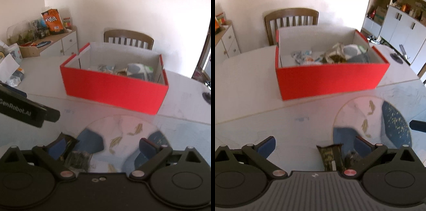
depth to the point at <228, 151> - 7 cm.
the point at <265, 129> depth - 25 cm.
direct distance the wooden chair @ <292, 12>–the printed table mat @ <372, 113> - 97 cm.
